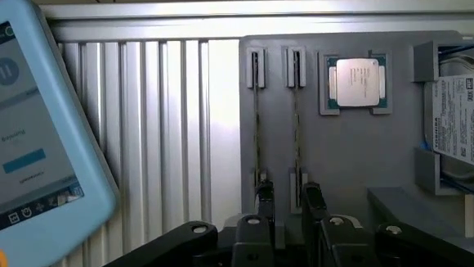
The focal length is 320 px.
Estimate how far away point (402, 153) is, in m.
0.294
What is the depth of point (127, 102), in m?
0.311
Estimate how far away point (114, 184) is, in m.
0.286
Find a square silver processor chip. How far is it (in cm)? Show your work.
Location: (356, 74)
Endpoints: (357, 58), (357, 106)
Apparent size = 106 - 58 = 48 px
Actual size ~ 4.1 cm
Distance = focal length * actual size / apparent size = 320 * 4.1 / 48 = 27.3 cm
